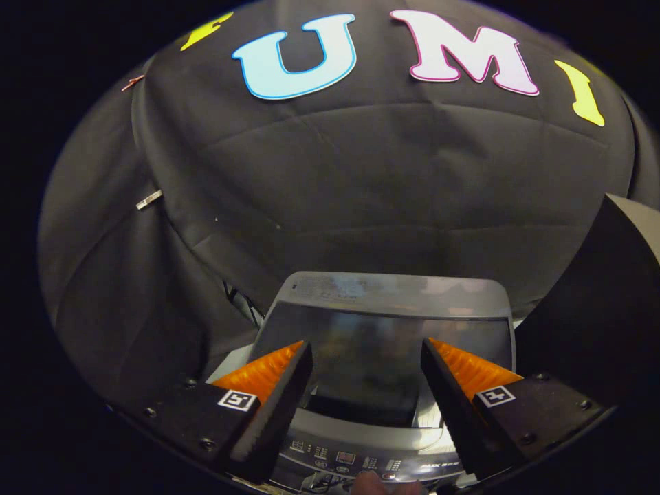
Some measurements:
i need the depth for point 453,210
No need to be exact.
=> 53 cm
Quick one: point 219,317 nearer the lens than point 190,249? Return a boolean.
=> false
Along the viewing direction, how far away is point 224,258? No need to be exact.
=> 87 cm
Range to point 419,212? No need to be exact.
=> 57 cm
